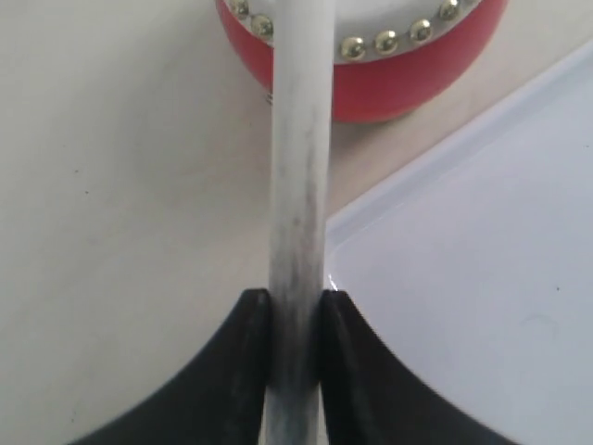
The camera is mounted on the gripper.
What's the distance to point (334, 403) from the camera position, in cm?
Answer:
9.1
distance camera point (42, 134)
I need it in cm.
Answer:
31.6
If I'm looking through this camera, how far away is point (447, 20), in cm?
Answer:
15.2
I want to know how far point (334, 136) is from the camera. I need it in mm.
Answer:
277
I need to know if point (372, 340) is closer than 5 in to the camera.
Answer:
Yes
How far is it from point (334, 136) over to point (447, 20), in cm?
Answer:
12.9
